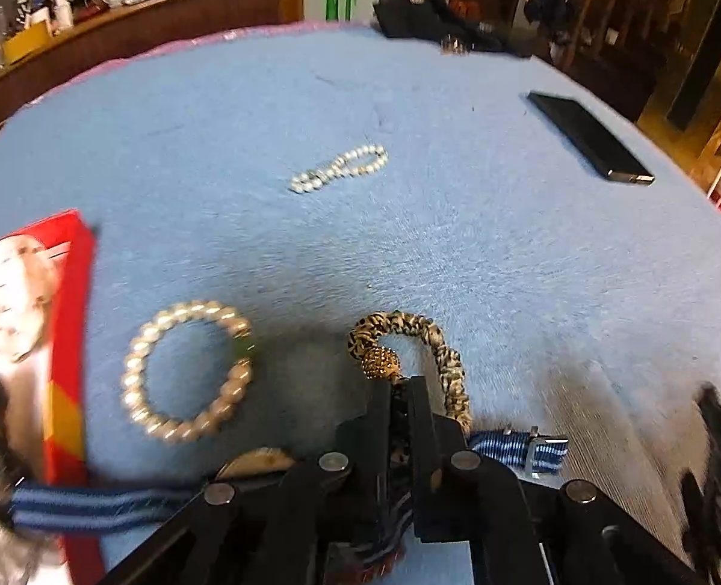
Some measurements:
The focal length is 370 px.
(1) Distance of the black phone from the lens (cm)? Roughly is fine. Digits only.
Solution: 30
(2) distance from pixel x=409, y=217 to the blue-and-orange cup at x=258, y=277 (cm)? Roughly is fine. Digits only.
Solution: No blue-and-orange cup visible
